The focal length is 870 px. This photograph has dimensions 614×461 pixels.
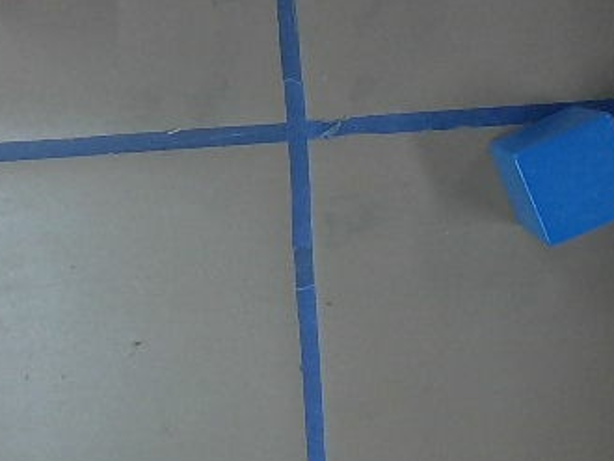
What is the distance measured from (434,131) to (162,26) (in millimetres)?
148

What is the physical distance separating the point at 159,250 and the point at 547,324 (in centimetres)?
21.2

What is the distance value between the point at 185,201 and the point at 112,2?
4.22 inches

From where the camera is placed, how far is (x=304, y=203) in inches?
17.88

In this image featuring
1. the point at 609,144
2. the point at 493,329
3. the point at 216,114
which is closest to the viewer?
the point at 609,144

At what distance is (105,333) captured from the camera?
465 mm

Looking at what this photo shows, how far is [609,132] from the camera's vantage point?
0.401 metres

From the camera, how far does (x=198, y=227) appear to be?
0.455 meters

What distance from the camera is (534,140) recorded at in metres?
0.412

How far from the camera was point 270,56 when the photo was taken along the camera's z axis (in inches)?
17.25

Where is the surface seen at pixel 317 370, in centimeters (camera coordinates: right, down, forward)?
(0.5, 7.7, 47.3)

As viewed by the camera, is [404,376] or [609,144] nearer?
[609,144]

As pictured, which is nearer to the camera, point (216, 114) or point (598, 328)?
point (216, 114)

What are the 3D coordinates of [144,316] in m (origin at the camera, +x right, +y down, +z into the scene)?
(-0.088, 0.047, 0.464)

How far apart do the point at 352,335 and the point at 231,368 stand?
0.068 m

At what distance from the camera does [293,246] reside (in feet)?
1.505

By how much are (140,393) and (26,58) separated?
18.8 cm

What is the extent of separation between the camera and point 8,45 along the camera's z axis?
1.417ft

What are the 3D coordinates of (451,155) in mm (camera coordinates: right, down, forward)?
(75, -39, 452)

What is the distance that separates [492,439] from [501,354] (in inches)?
1.96

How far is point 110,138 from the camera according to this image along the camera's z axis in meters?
0.443

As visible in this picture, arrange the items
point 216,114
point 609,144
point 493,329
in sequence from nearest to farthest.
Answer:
1. point 609,144
2. point 216,114
3. point 493,329
